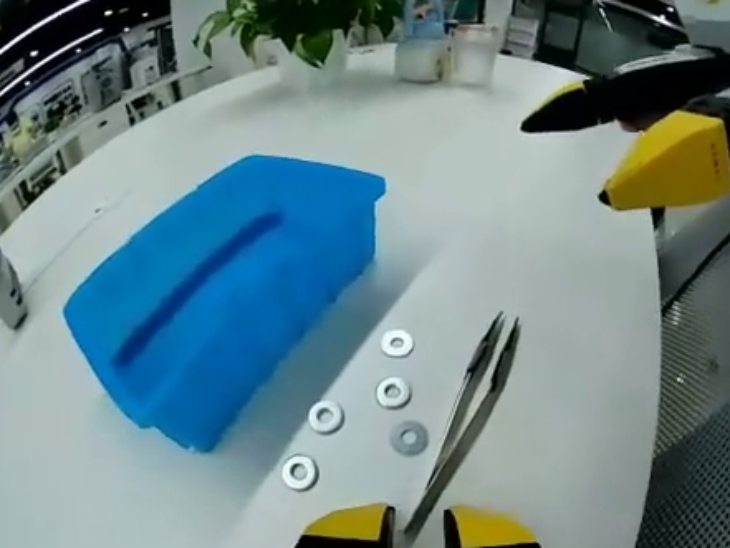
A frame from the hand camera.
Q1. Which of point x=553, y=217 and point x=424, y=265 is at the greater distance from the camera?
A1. point x=553, y=217

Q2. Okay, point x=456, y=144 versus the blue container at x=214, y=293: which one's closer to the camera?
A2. the blue container at x=214, y=293

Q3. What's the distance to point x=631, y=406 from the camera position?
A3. 13.0 cm

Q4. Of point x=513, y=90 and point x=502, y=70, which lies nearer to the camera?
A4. point x=513, y=90

